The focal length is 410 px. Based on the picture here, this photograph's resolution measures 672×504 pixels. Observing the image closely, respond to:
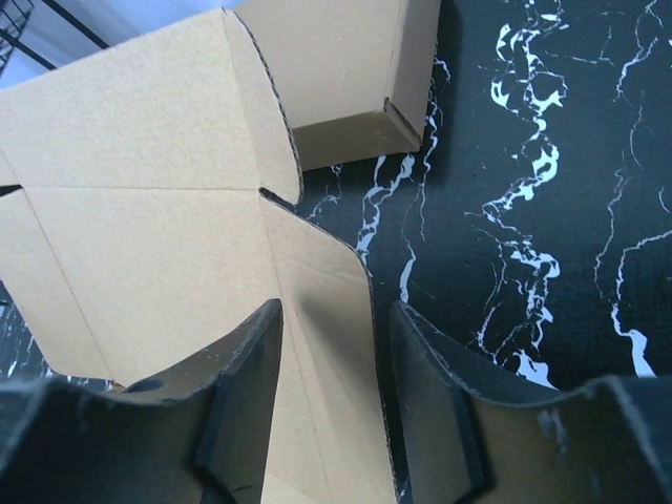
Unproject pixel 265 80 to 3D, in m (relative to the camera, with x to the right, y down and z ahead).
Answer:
(-0.024, -0.055, 0.129)

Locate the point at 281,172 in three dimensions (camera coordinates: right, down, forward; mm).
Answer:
(-20, -29, 140)

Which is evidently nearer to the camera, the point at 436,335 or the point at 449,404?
the point at 449,404

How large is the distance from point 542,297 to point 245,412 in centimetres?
22.3

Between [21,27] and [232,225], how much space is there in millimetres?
509

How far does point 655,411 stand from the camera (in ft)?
0.105

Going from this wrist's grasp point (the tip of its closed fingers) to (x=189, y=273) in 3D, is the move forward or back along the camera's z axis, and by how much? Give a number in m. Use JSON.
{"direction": "forward", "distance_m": 0.057}

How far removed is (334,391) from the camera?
0.549 ft

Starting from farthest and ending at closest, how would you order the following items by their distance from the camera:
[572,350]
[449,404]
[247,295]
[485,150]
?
1. [485,150]
2. [572,350]
3. [247,295]
4. [449,404]

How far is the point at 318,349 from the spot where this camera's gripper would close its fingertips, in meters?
0.024

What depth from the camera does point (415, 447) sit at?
0.103 meters

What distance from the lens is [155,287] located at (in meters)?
0.234

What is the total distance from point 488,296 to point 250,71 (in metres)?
0.210

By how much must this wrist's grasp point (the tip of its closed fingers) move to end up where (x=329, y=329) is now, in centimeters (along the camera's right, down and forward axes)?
(-0.2, 0.7, 0.3)

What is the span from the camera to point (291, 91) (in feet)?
1.166

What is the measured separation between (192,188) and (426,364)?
5.15 inches

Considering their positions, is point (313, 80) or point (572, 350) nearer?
point (572, 350)

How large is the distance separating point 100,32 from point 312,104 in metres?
0.365

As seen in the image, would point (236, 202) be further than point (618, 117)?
No

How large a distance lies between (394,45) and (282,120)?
0.712ft

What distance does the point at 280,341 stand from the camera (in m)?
0.140

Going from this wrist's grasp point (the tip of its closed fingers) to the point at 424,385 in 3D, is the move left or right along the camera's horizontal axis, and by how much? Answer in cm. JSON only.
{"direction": "right", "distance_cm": 2.1}

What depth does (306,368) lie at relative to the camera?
0.580 ft

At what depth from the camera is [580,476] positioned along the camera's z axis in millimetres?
39

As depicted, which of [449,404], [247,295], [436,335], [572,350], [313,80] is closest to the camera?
[449,404]

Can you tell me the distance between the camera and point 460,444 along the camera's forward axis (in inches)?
2.53

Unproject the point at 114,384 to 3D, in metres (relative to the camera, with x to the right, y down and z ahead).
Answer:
(-0.204, 0.116, 0.369)
